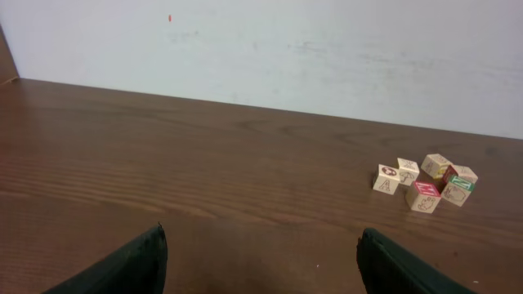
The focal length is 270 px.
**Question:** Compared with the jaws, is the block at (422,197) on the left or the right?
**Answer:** I'm going with right.

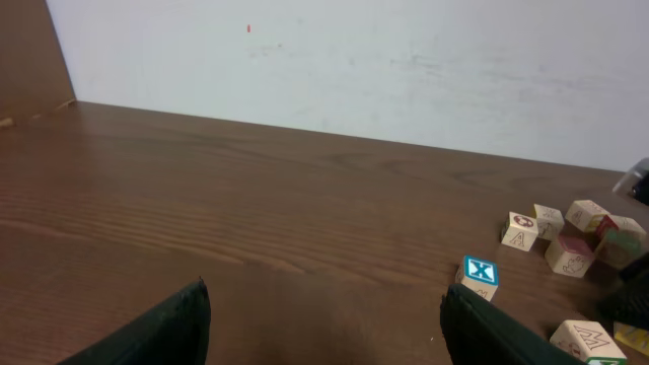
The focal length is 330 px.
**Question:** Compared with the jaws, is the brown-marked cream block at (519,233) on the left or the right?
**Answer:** I'm going with right.

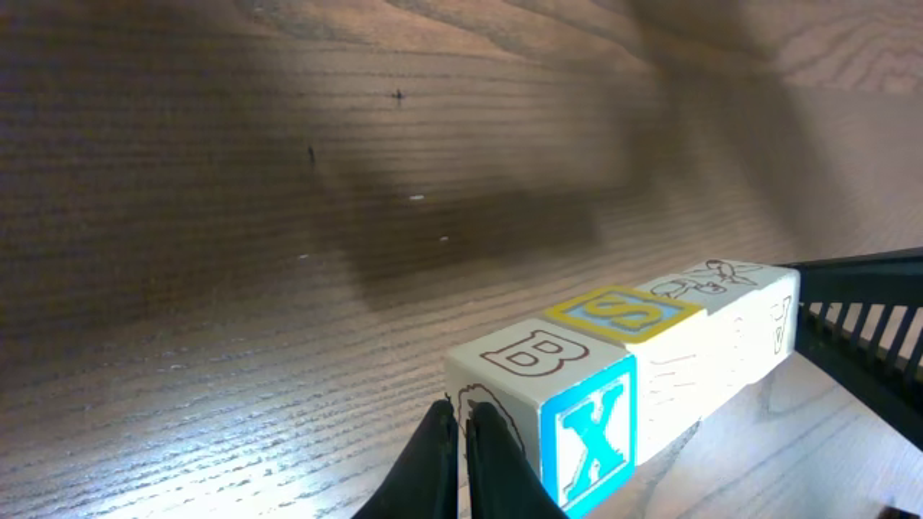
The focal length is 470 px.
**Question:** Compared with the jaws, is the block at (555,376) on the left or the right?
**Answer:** I'm going with right.

